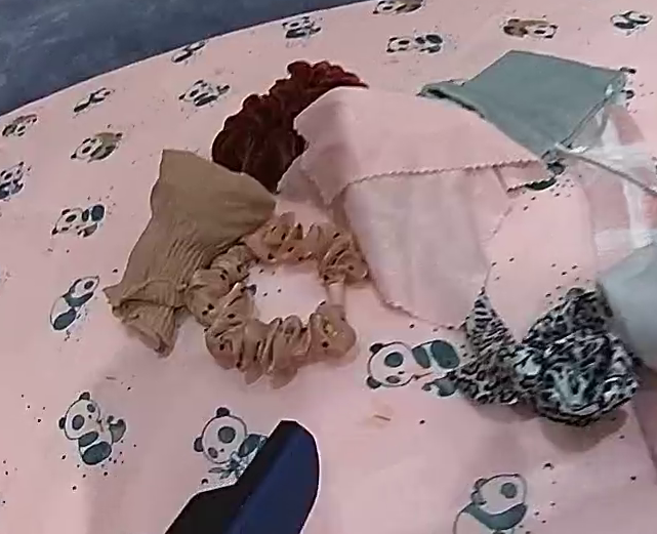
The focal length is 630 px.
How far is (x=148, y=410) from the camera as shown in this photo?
0.244m

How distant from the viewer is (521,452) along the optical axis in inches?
7.76

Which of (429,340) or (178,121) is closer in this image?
(429,340)

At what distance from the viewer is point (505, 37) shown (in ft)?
1.197

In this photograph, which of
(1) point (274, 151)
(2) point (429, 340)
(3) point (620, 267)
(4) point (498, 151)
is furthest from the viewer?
(1) point (274, 151)

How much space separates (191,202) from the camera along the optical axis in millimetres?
262

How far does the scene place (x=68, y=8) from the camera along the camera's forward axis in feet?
1.854

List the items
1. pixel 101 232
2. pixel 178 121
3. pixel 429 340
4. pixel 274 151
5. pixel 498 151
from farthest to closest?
pixel 178 121 > pixel 101 232 > pixel 274 151 > pixel 498 151 > pixel 429 340

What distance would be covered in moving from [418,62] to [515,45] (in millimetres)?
60

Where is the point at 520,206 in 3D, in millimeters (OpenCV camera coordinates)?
(84, -27, 268)

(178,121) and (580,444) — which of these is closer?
(580,444)

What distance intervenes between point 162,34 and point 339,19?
0.613 ft

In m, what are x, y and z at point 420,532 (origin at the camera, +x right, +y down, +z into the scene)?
(0.025, 0.085, 0.189)

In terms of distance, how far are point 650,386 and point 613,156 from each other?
0.125 m

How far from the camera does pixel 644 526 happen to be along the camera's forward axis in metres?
0.168

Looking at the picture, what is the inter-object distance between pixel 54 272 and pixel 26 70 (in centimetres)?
28.2

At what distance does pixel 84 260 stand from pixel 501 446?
0.742 feet

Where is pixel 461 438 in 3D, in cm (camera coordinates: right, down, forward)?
(4.3, 5.8, 20.6)

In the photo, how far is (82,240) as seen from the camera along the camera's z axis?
12.82 inches

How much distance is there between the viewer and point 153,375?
0.254 m

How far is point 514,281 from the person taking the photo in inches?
9.61

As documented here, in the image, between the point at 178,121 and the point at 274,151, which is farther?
the point at 178,121

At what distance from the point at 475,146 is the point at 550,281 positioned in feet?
0.220
